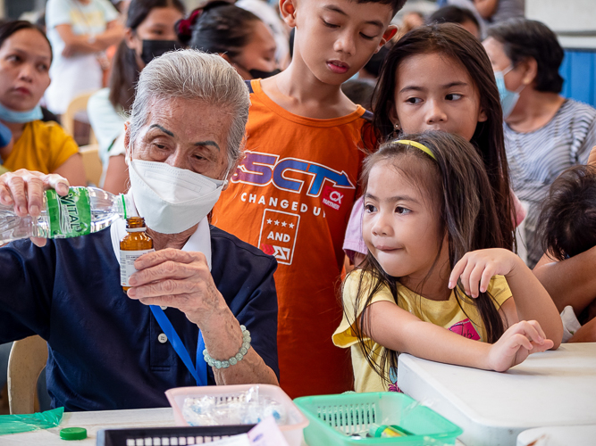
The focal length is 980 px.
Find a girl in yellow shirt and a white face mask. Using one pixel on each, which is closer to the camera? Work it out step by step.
Girl in yellow shirt: pixel (437, 268), depth ≈ 151.9 cm
White face mask: pixel (172, 195), depth ≈ 136.8 cm
Compare the depths: 136.8 < 151.9
Closer to the camera: white face mask
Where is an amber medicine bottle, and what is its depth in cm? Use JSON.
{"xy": [133, 248], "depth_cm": 121.4}
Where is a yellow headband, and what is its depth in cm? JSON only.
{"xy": [417, 146], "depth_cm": 152.1}
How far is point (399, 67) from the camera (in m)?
1.693
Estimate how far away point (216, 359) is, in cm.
132.6
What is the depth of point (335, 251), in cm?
174.7
